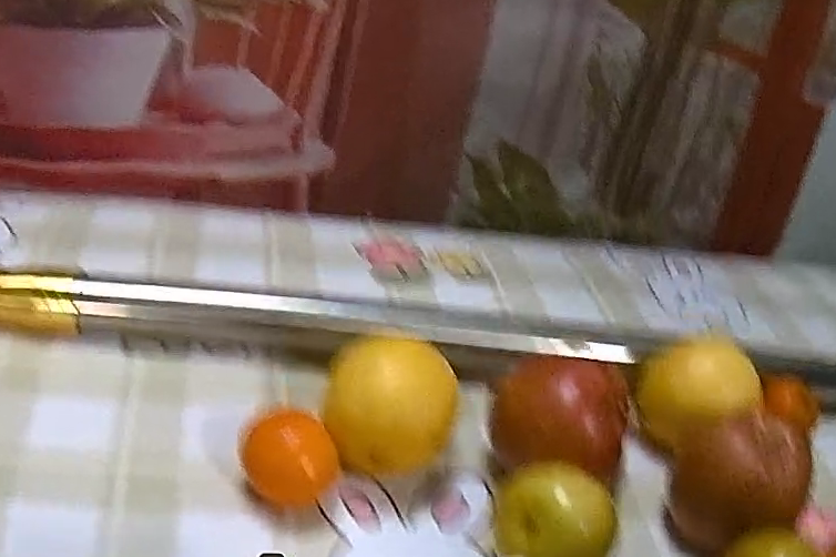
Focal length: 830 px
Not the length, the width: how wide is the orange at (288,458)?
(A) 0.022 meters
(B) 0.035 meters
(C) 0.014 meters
(B) 0.035 meters
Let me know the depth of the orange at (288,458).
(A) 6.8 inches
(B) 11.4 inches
(B) 11.4 inches
